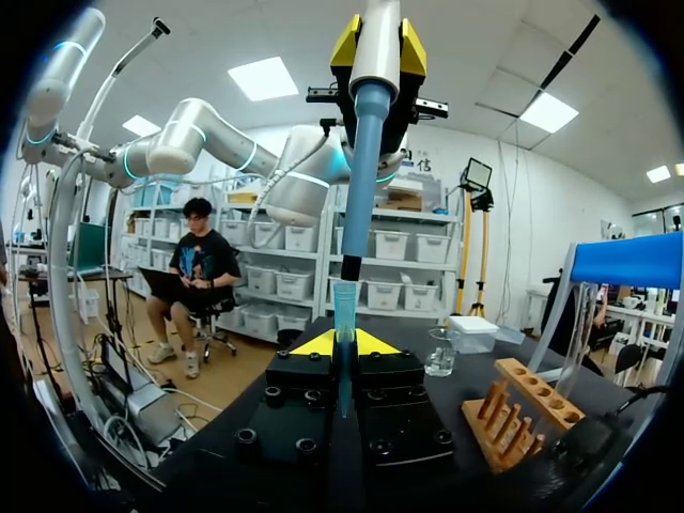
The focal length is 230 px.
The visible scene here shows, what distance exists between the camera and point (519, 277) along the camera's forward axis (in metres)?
2.087

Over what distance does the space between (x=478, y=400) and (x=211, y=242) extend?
1.838 meters

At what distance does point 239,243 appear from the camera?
1.990 meters

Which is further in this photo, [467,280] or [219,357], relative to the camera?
[467,280]

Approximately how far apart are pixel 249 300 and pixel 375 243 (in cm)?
147.5

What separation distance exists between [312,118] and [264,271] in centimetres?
197.1

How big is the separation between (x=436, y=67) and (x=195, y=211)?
232.0 centimetres

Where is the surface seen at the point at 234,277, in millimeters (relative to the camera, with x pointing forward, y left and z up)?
(1561, 849, -212)

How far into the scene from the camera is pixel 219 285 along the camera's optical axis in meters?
1.513

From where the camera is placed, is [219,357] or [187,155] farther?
[219,357]

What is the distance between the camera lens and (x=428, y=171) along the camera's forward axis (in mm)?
2319

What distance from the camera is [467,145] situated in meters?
2.270

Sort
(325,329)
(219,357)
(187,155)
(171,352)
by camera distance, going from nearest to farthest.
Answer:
(187,155), (325,329), (171,352), (219,357)

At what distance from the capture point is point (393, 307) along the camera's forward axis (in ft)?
5.868

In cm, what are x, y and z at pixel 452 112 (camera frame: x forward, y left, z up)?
(197.7, -118.6, 152.5)

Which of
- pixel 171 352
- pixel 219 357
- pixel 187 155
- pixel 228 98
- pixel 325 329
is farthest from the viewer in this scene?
pixel 228 98

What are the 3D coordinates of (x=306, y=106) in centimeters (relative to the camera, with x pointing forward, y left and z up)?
(223.4, 46.9, 167.5)

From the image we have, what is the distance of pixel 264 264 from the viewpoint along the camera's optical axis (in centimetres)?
230.2

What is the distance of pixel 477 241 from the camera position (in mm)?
2169

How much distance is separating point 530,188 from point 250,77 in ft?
11.525

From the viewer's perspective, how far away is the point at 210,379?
3.842 feet

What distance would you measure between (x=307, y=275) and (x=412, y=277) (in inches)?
39.92

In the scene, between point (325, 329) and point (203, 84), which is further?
point (203, 84)
